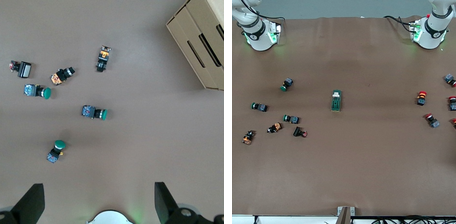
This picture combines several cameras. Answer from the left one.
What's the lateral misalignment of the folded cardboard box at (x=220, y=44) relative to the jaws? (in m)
0.236 m to the right.
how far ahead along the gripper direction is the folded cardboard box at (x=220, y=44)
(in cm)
Close to 24.0 cm.
